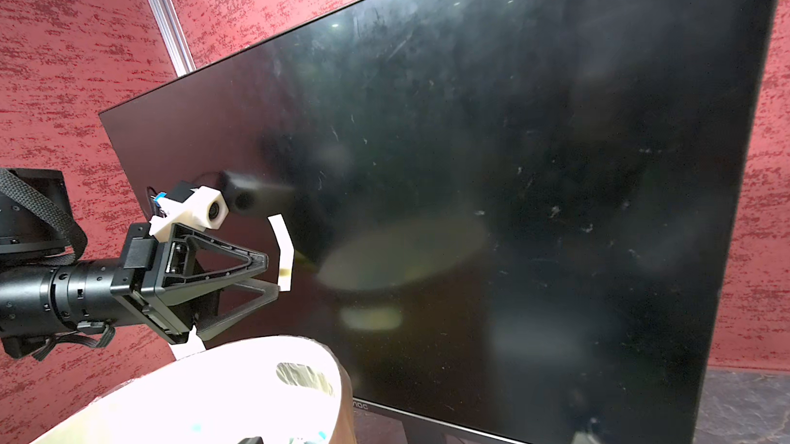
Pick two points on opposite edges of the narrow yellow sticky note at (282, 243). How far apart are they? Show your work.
True span ≈ 7.4 cm
Edge pixels: (278, 215), (289, 290)
Span in the image = √((289 − 278)² + (290 − 215)²) = 76 px
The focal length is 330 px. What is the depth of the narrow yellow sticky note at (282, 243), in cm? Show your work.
Distance from the camera = focal length × true span / span in the image = 330 × 7.4 / 76 = 32.1 cm
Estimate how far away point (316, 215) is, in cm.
30.8
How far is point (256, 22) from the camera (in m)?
0.699
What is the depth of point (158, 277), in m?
0.255
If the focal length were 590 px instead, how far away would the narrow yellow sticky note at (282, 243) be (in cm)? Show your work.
Distance from the camera = focal length × true span / span in the image = 590 × 7.4 / 76 = 57.4 cm
